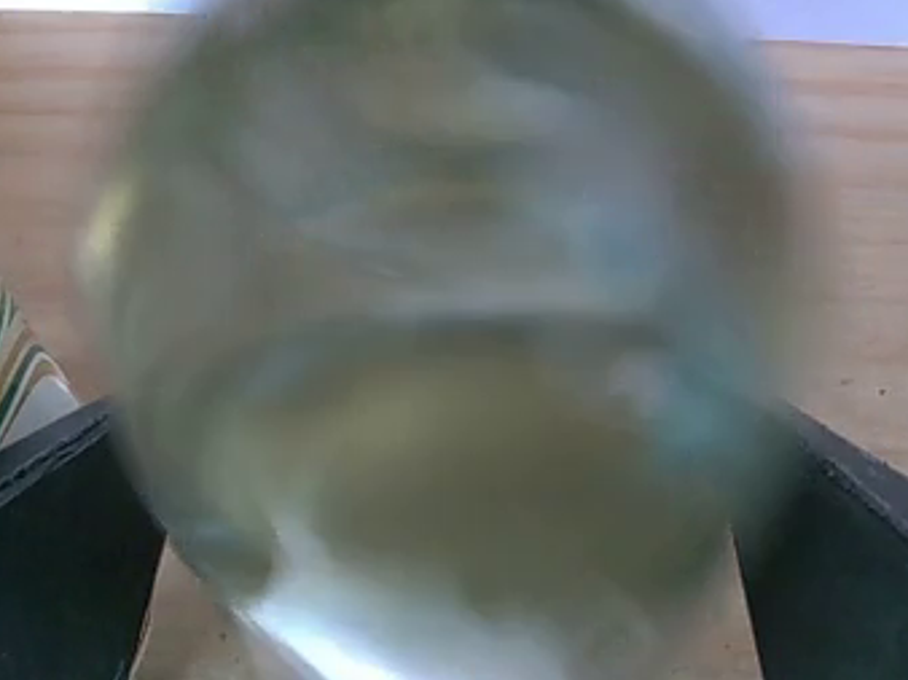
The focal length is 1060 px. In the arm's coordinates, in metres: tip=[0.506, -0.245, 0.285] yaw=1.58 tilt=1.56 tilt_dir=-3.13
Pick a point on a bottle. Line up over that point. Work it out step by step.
Bottle: pixel (447, 423)
Going straight down, the gripper lands at: (451, 553)
Error right in the image ≈ 0.001 m
Error up in the image ≈ -0.022 m (measured in the arm's xy plane; from this camera angle, the point appears above the landing spot)
Image right, in the arm's axes = (cos(yaw), sin(yaw)) = (cos(1.58), sin(1.58)) = (-0.009, 1.000)
Image up, in the arm's axes = (-sin(yaw), cos(yaw)) = (-1.000, -0.009)
Move = error right × image right + error up × image up = 0.001 × (-0.009, 1.000) + (-0.022) × (-1.000, -0.009) = (0.022, 0.001) m
Target = tip + move = (0.506, -0.245) + (0.022, 0.001) = (0.528, -0.244) m
Distance to move = √(0.022² + 0.001²) = 0.022 m
Lined up to begin with (within 0.02 m)? 0.022 ≥ 0.02, so no
